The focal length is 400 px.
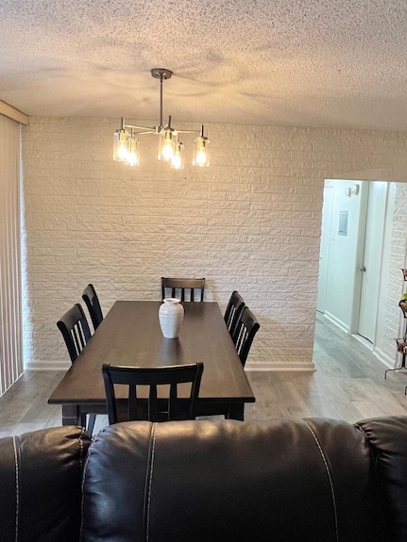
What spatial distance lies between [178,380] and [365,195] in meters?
4.18

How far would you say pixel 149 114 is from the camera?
3418mm

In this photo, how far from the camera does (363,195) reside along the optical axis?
4925mm

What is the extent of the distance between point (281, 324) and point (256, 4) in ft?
9.89

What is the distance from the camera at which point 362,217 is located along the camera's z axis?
16.2 feet

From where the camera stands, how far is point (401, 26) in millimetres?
1551

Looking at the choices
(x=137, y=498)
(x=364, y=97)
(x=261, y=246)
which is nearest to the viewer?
(x=137, y=498)

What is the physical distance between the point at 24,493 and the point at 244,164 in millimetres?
3263

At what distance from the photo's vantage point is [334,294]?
573 centimetres

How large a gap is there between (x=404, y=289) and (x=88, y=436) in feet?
12.3

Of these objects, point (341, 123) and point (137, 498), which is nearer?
point (137, 498)

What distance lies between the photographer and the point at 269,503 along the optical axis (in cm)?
94

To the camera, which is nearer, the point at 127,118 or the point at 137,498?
the point at 137,498

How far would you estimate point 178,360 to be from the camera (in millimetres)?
2135

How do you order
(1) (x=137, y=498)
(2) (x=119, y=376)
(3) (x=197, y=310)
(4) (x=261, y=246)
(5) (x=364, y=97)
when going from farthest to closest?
1. (4) (x=261, y=246)
2. (3) (x=197, y=310)
3. (5) (x=364, y=97)
4. (2) (x=119, y=376)
5. (1) (x=137, y=498)

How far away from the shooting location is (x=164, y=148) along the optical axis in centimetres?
209

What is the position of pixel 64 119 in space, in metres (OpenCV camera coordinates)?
(-1.26, -1.39, 3.59)

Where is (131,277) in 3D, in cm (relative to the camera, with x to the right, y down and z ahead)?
(-69, 6, 383)

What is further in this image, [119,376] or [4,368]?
[4,368]

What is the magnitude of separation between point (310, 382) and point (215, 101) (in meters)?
2.61

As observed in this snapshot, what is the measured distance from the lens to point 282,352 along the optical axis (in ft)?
13.1

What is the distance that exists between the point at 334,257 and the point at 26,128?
4286mm

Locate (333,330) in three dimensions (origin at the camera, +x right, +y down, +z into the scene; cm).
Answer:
(179, 81, 539)
